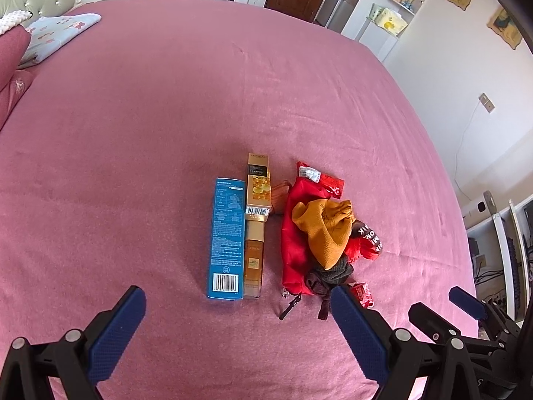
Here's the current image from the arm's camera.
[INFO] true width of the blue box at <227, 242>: 4cm
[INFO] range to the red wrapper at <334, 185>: 41cm
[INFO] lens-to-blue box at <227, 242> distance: 30cm
